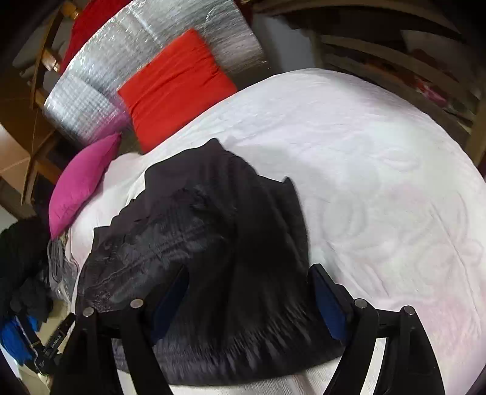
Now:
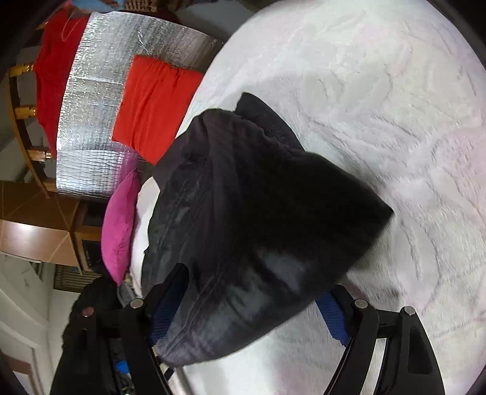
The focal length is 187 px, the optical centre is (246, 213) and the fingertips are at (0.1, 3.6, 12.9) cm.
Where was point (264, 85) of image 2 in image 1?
[300, 168]
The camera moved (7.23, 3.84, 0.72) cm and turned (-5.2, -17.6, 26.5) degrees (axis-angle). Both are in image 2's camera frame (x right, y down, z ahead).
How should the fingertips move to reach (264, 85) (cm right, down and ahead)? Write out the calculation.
Same point in image 1: (300, 168)
Lens distortion: large, but it mostly cancels out here
Corrected for the turn = (300, 168) rotated by (5.2, 17.6, -26.5) degrees = (335, 105)
Shift in x = 335 - 264 = 71 px
Pixels from centre = 335 - 246 = 89 px
Depth = (focal length * move right - pixels from centre * move ahead) / shift = (187 * 7.23 - 89 * 0.72) / 71 = (1352.01 - 64.08) / 71 = 1287.93 / 71 = 18.1 cm
Right of the camera ≈ 2.1 cm
Down from the camera ≈ -15.0 cm
From the fingertips = (right, down, depth) - fingertips = (2.1, -15.0, 18.1) - (0.1, 3.6, 12.9) = (2.0, -18.6, 5.2) cm
Between the fingers? no
